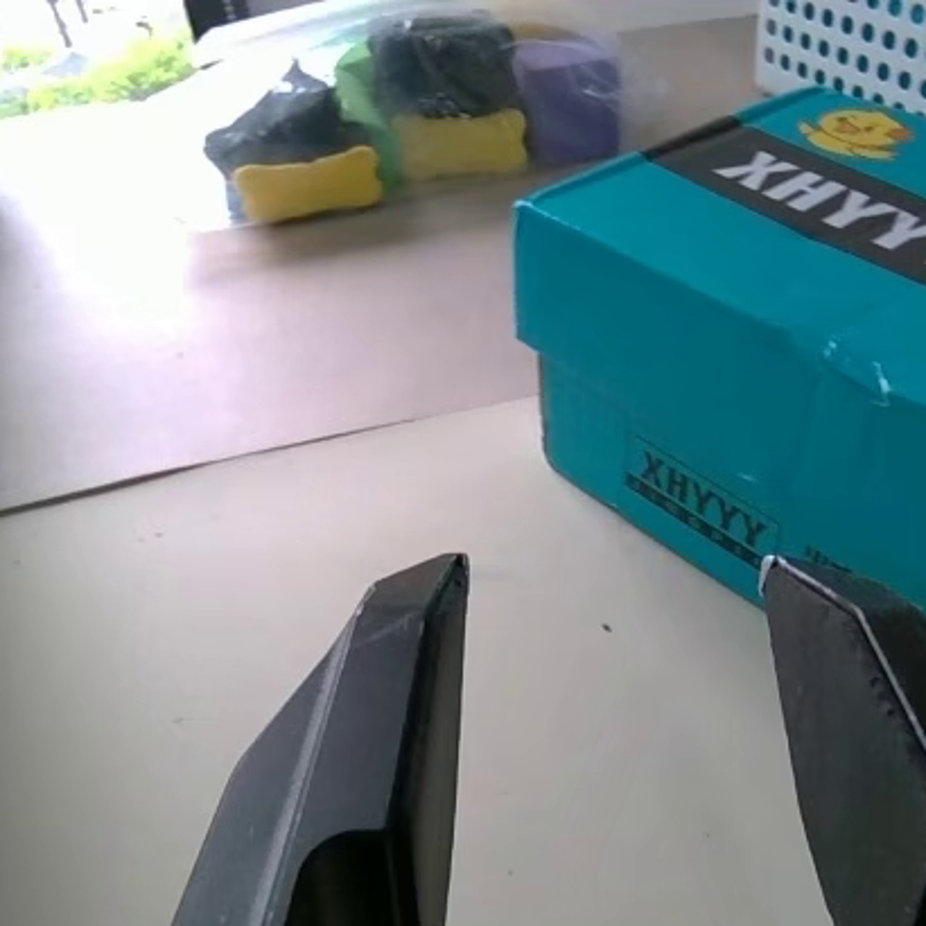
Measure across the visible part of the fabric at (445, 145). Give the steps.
Actual span: about 6.0 cm
Endpoints: (399, 148), (523, 140)
Span in pixels = sqrt((523 - 399)^2 + (148 - 140)^2) = 124 px
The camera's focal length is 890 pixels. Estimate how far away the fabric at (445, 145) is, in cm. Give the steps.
Distance from the camera = focal length * actual span / span in pixels = 890 * 6.0 / 124 = 43.1 cm
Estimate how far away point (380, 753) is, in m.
0.07
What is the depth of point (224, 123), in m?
0.39
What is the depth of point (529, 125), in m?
0.43
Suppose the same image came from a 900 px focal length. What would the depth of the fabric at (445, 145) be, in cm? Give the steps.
Distance from the camera = focal length * actual span / span in pixels = 900 * 6.0 / 124 = 43.5 cm
